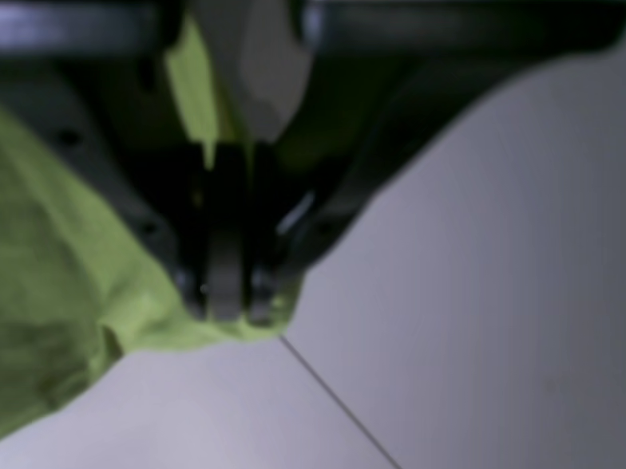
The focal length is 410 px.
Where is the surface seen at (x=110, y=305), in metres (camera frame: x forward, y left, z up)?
(0.161, 0.084, -0.031)

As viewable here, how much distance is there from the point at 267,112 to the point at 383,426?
0.158m

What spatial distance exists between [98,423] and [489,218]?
199 millimetres

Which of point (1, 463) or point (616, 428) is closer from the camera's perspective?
point (1, 463)

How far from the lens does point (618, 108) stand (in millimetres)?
220

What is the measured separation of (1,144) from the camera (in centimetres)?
14.4

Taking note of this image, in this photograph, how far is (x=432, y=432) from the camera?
0.218m

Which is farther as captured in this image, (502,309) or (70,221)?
(502,309)

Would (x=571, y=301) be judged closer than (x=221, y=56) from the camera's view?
No

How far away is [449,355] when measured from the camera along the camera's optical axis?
21.5cm

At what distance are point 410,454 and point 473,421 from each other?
0.035 m

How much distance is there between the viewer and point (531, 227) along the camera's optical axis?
217mm

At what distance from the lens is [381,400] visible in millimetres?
208

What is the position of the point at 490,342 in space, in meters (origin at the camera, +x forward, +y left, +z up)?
(0.220, -0.082, -0.052)

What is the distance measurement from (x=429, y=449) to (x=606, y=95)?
18.2 centimetres

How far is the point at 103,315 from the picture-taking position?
0.161 meters

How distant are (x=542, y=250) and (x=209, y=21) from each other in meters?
0.180

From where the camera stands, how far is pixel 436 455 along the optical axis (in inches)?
8.66

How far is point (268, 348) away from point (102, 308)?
77 millimetres

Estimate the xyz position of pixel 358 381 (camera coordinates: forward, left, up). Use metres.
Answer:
(0.204, -0.022, -0.071)

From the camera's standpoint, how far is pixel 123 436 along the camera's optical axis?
0.174m
